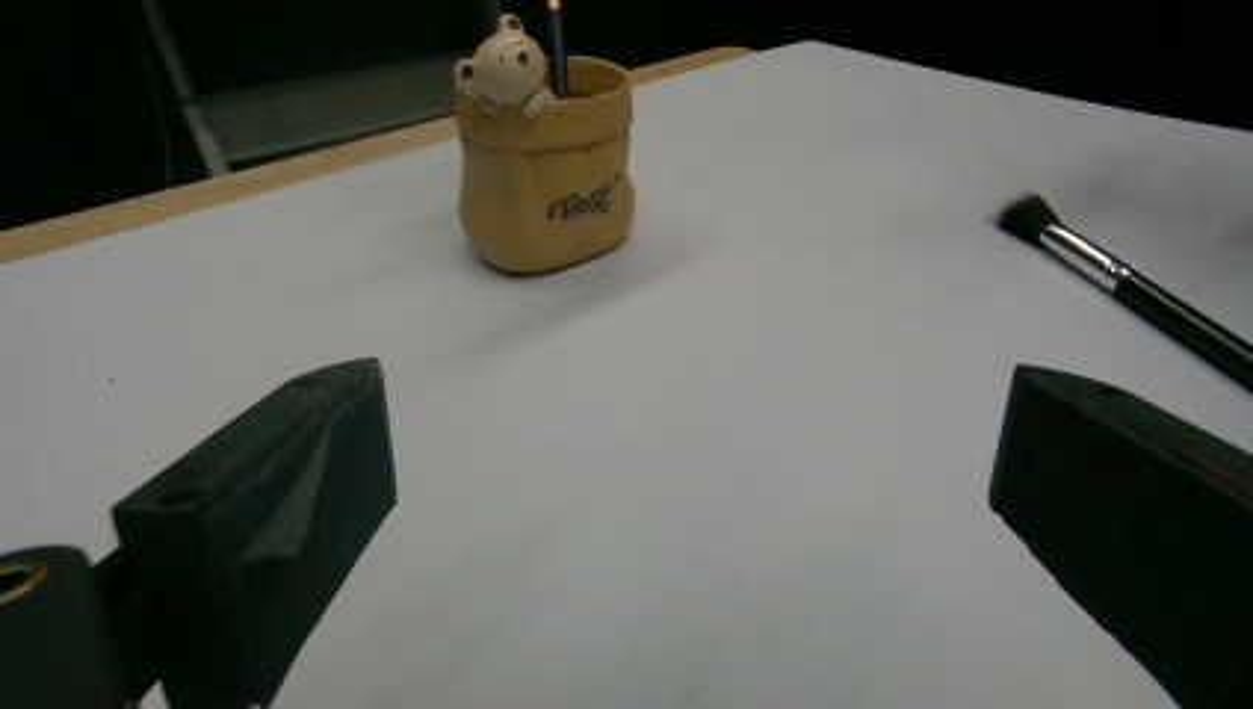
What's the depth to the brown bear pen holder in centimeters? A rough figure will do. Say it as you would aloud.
Twenty-seven centimetres.
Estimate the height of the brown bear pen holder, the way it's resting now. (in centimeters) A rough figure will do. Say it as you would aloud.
Eight centimetres.
